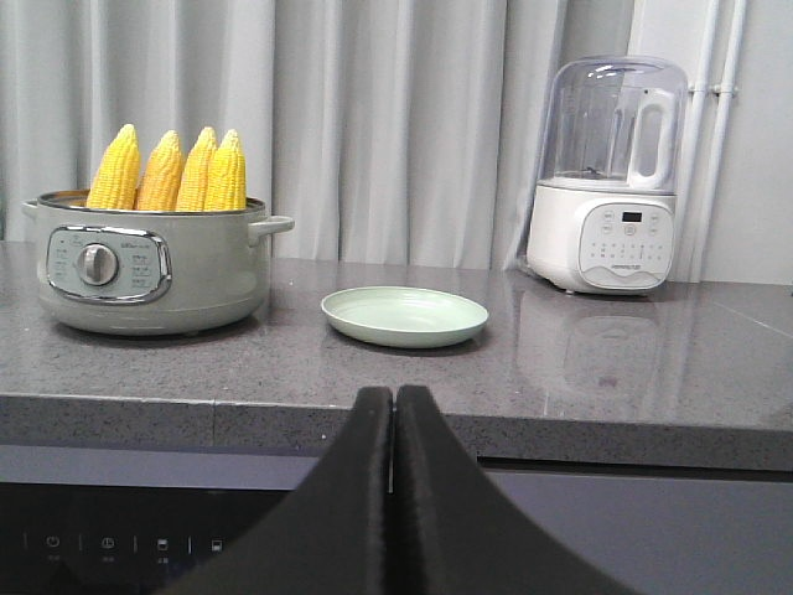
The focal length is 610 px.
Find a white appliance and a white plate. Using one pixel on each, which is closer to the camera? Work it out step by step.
White appliance: at (601, 232), depth ~ 92.3 cm
White plate: at (394, 316), depth ~ 76.1 cm
Depths: 76.1 < 92.3
Closer to the camera: white plate
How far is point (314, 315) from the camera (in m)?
0.77
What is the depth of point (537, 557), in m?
0.07
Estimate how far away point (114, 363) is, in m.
0.57
